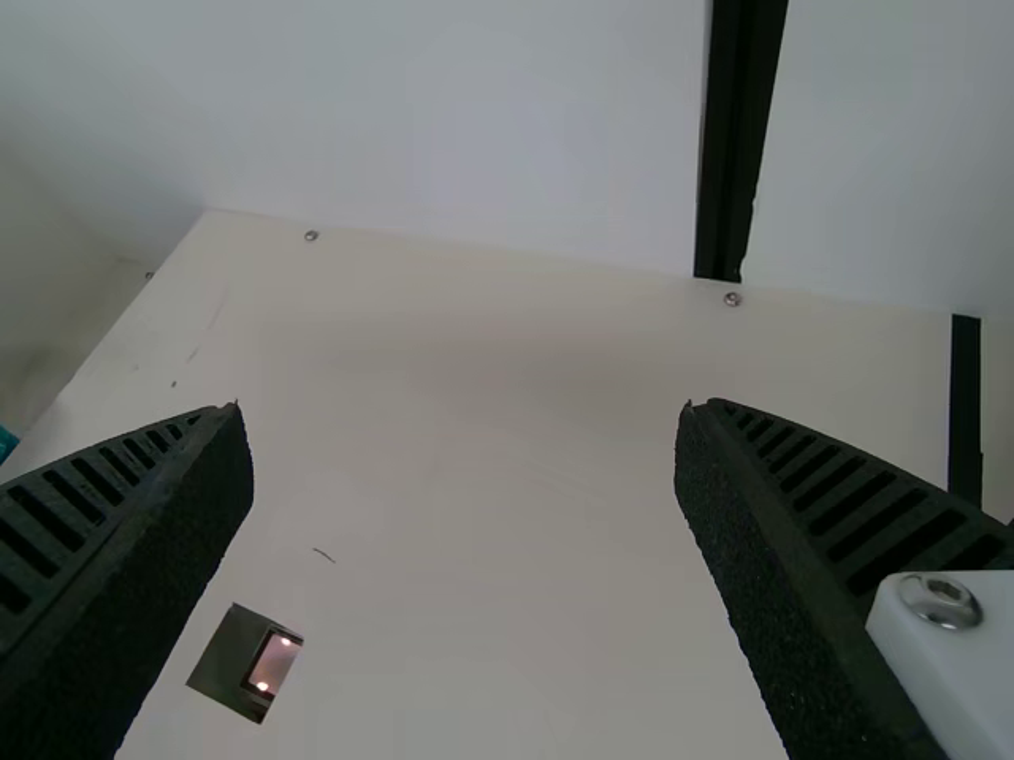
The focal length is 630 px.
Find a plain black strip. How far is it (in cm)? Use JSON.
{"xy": [748, 27], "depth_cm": 35.4}
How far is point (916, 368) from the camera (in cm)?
45.4
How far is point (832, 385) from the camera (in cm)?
46.0
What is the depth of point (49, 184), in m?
0.77
